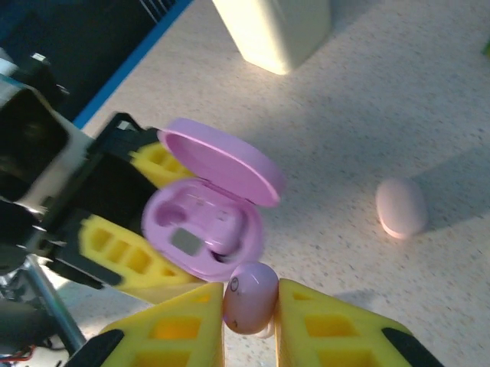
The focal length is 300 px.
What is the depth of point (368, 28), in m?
0.42
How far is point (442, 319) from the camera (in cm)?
25.1
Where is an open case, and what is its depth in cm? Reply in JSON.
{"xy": [204, 230], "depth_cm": 13.0}
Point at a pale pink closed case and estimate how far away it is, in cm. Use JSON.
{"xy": [400, 207], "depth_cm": 27.9}
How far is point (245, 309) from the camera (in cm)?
8.1
